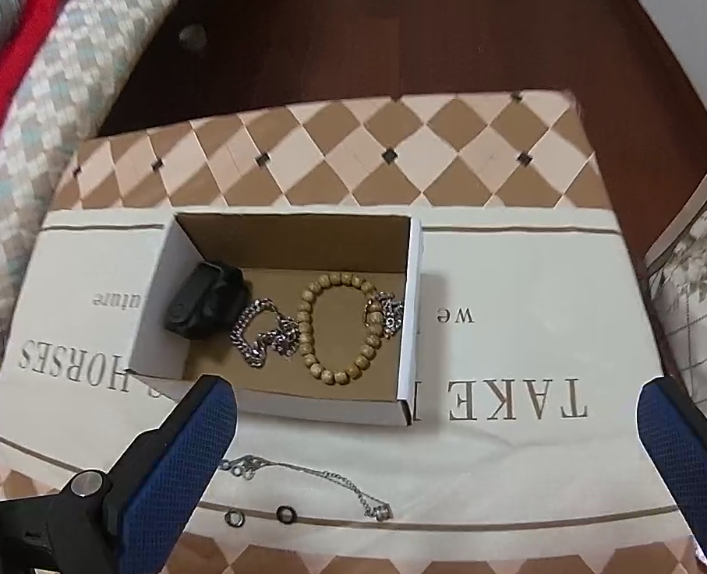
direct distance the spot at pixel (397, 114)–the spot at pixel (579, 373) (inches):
11
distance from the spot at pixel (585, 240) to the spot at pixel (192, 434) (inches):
13
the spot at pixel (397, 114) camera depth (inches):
17
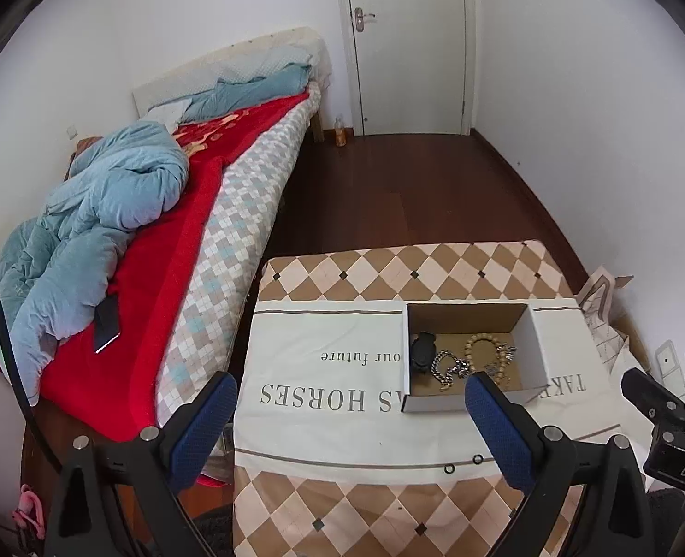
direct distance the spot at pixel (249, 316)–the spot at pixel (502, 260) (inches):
20
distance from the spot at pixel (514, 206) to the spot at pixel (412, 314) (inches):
51
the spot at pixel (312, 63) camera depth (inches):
58
